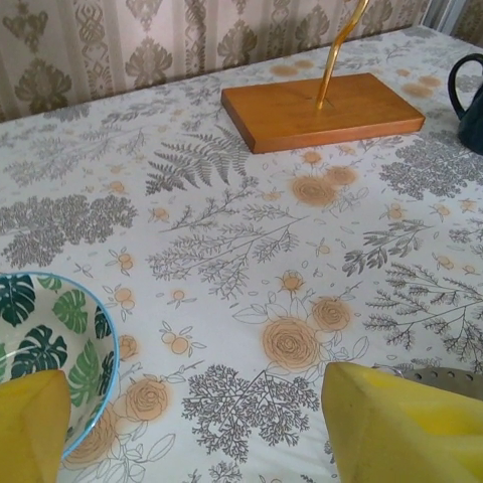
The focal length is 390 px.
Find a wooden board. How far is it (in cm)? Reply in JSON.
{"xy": [277, 118], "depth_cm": 44.7}
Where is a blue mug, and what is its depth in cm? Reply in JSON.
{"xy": [482, 126], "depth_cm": 41.5}
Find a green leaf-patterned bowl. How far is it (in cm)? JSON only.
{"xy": [13, 326], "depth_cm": 25.7}
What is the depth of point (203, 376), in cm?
25.9
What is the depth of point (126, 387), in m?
0.254
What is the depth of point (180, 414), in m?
0.242
